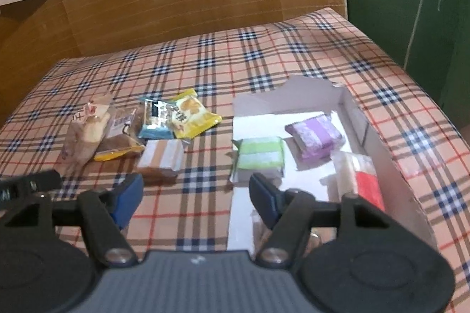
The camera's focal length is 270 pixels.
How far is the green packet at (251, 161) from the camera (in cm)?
27.5
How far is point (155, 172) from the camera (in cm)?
28.9
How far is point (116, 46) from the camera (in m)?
0.784
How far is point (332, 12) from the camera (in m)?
0.570
